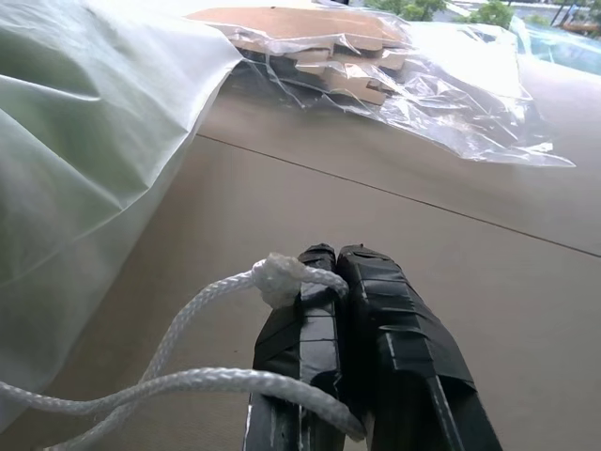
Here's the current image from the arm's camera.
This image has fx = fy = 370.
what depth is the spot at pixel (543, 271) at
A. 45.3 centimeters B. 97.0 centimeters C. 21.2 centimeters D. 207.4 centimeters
C
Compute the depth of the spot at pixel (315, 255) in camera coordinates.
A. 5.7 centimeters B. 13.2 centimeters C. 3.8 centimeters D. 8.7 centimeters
D
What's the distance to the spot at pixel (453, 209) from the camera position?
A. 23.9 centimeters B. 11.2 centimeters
A
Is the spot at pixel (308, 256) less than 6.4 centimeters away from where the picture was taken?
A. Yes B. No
B
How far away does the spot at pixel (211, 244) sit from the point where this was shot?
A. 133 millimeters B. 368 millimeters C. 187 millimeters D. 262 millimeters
C
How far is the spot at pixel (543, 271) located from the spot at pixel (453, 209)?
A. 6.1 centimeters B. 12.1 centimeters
A
